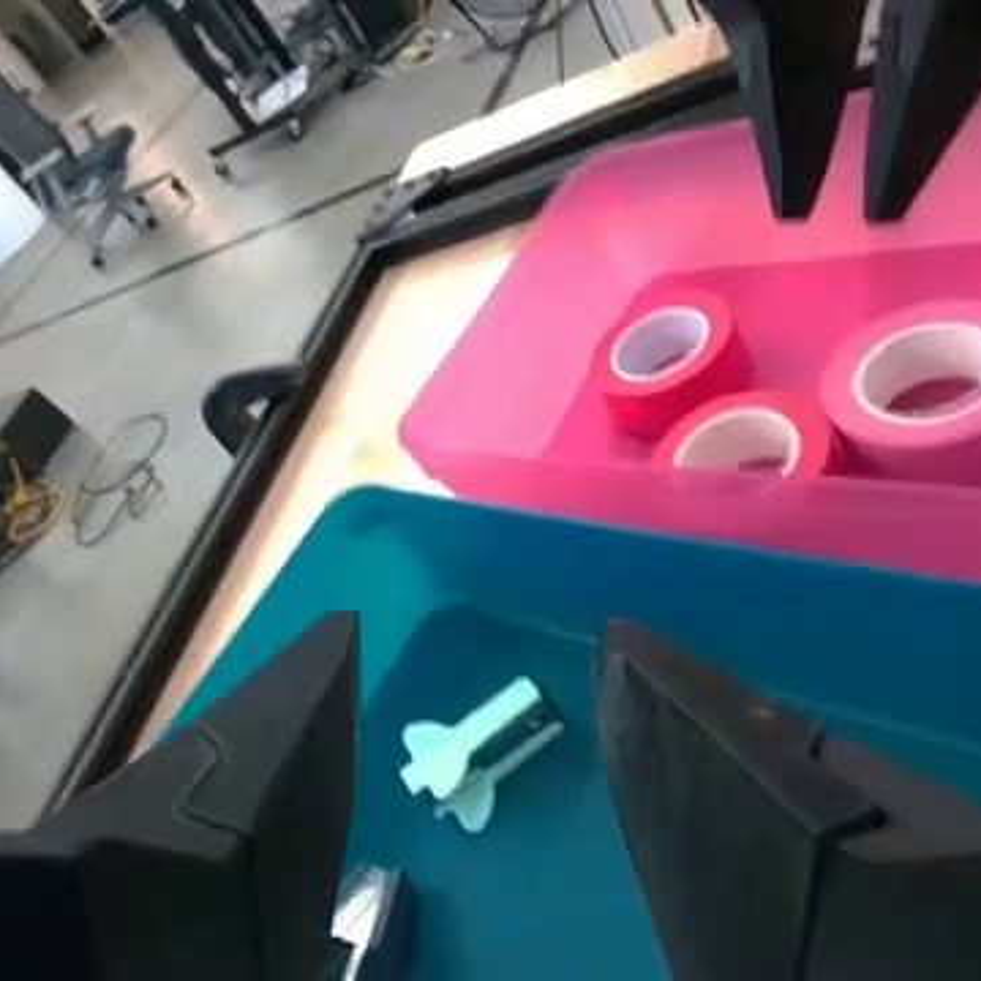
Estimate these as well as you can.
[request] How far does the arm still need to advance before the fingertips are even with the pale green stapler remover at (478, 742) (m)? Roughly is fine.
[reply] Roughly 0.15 meters.
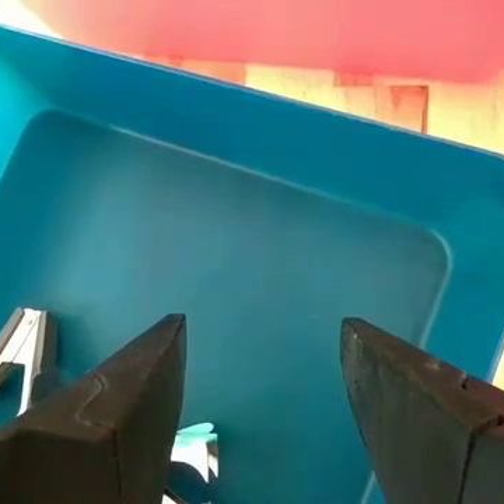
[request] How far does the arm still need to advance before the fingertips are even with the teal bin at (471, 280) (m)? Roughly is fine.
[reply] Roughly 0.06 meters.
